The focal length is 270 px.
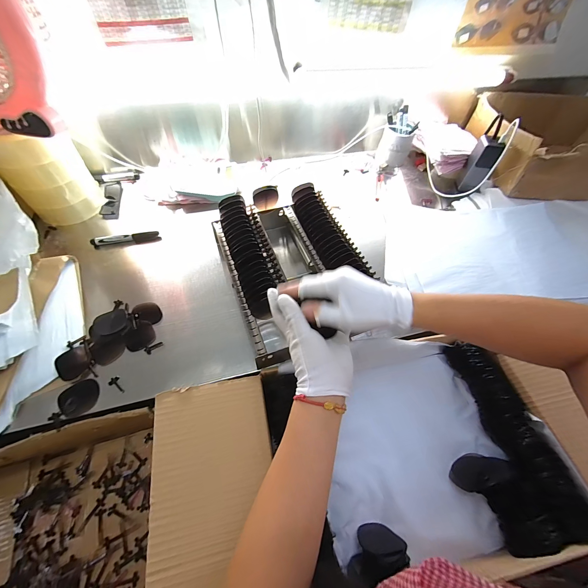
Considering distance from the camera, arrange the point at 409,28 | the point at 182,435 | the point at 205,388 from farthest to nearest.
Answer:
the point at 409,28, the point at 205,388, the point at 182,435

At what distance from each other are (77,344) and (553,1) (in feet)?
4.201

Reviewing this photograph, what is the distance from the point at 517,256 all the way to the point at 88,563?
963 mm

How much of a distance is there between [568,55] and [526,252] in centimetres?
101.8

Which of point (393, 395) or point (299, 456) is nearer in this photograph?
point (299, 456)

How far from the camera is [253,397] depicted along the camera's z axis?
388 millimetres

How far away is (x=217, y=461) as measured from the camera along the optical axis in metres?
0.337

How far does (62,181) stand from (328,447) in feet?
2.309

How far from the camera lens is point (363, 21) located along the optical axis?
58.6 centimetres

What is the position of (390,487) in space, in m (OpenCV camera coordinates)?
(0.140, 0.281, 0.388)

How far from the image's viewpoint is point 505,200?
0.699 meters

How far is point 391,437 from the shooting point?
1.393 ft

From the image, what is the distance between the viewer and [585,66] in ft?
3.130

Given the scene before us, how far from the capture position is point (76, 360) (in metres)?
0.437

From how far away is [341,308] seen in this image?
29.5 centimetres

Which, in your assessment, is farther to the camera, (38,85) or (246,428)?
(38,85)

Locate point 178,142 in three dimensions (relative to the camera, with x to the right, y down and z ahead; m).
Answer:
(-0.321, -0.423, 0.745)

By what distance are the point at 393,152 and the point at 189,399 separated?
31.66 inches

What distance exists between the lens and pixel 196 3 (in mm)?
507

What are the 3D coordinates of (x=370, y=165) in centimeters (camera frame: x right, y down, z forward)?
(22.5, -37.4, 78.0)

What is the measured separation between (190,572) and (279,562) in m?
0.128

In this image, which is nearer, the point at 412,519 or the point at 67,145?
the point at 412,519

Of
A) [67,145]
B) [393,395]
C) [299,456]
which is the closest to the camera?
[299,456]
